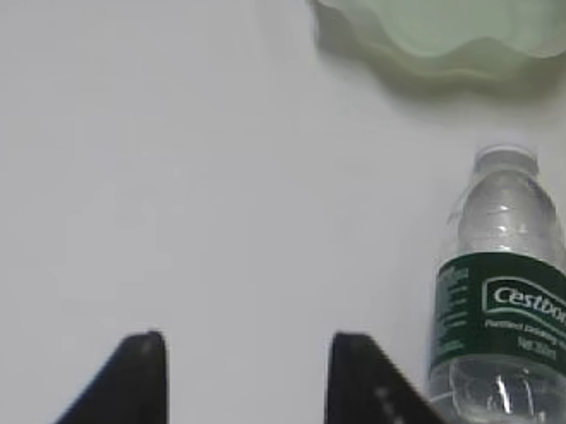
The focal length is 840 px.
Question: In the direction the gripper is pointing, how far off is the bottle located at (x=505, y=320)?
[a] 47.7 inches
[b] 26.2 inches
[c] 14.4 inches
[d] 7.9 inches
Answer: [d]

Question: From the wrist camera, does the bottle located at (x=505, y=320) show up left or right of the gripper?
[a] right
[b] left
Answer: [a]

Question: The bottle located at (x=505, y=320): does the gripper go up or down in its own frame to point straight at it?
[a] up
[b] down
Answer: [b]

